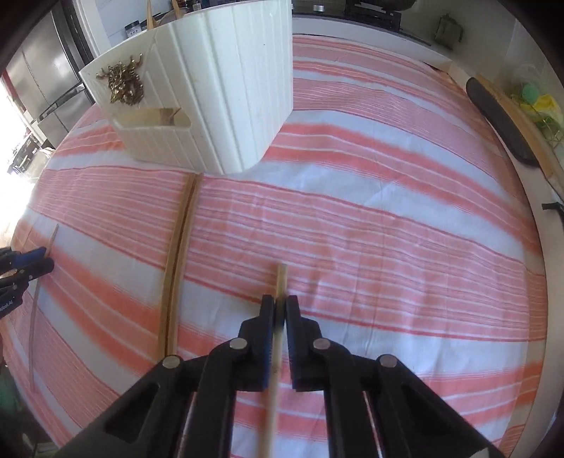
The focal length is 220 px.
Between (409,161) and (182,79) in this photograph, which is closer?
(182,79)

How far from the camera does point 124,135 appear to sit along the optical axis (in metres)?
0.144

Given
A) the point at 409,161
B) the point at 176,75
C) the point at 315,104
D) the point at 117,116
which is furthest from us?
the point at 315,104

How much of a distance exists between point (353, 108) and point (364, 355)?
22.6 cm

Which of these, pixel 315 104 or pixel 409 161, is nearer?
pixel 409 161

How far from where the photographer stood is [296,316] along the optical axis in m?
0.099

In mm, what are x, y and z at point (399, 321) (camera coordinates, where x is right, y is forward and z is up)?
(75, 114, -48)

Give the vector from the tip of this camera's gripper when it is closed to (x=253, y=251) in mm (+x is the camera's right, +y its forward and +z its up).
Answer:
(-17, 8, 32)

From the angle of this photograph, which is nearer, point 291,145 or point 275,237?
point 275,237

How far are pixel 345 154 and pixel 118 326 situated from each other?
223 millimetres

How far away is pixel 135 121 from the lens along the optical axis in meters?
0.124

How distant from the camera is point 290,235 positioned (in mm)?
140

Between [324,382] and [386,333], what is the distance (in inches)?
2.67

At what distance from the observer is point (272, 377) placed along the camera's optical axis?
0.353 feet

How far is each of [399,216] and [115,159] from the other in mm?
292

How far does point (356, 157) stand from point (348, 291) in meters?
0.110

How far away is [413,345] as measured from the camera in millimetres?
106

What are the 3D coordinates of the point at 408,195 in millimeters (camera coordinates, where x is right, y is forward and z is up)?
(103, 147, 38)

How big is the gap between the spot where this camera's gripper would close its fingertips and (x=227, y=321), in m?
0.034

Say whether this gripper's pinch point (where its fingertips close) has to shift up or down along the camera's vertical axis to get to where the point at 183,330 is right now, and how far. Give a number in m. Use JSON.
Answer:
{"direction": "down", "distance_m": 0.018}

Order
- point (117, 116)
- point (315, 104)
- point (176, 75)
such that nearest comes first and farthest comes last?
point (176, 75), point (117, 116), point (315, 104)

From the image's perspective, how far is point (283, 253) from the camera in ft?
0.445

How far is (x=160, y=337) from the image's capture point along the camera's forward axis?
11.5cm

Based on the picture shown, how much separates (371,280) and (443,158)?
16.1 cm

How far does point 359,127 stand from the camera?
0.577ft

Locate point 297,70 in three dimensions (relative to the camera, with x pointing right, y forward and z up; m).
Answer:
(0.027, 0.234, 0.245)

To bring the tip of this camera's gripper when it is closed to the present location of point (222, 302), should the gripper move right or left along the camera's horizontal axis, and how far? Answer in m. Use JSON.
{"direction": "left", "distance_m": 0.035}
